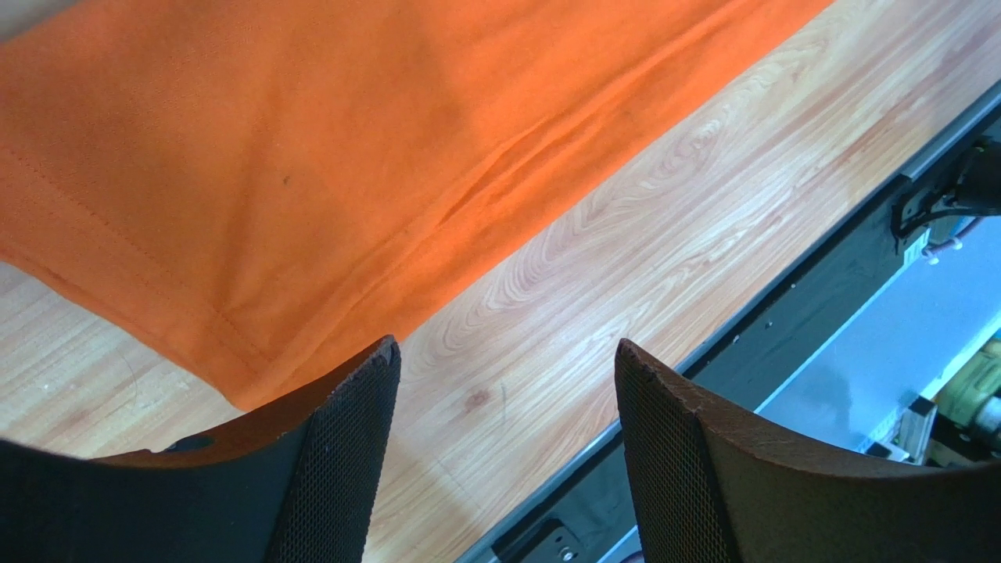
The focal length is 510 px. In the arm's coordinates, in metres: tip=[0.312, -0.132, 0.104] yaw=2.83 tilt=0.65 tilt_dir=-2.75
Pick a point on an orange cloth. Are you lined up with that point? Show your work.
Orange cloth: at (283, 161)
Spot straight below the gripper: (402, 246)
Gap right in the picture ≈ -0.041 m
Gap up in the picture ≈ 0.042 m
Picture right, in the arm's axes = (cos(yaw), sin(yaw)) = (cos(2.83), sin(2.83)) = (-0.952, 0.307)
Picture up, in the arm's axes = (-sin(yaw), cos(yaw)) = (-0.307, -0.952)
Move = gap right * picture right + gap up * picture up = -0.041 * (-0.952, 0.307) + 0.042 * (-0.307, -0.952) = (0.026, -0.053) m
Target = tip + move = (0.312, -0.132) + (0.026, -0.053) = (0.338, -0.185) m
Length of the move = sqrt(0.026^2 + (-0.053)^2) = 0.059 m
Lined up (within 0.02 m)? 0.059 >= 0.02, so no
